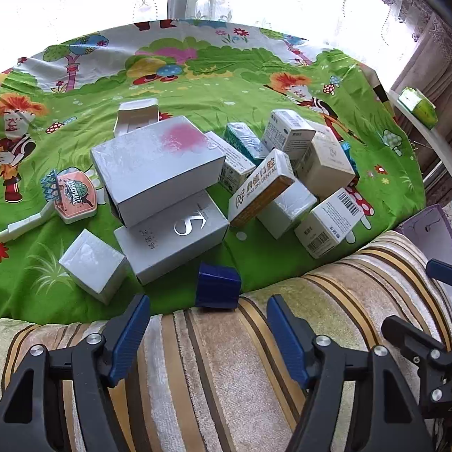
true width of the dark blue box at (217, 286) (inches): 1.1
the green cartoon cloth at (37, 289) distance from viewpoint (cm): 15.2
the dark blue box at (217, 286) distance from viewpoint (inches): 5.0
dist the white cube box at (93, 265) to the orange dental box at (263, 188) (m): 0.135
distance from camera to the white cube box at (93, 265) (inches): 5.2
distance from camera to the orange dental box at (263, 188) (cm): 15.6
